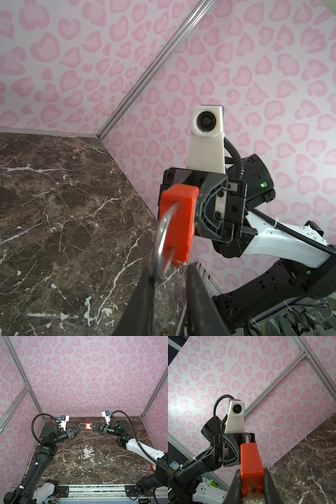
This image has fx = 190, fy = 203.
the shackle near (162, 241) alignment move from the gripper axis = 0.3 centimeters to the left / 1.3 centimeters up
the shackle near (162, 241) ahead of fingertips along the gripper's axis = 0.9 centimeters
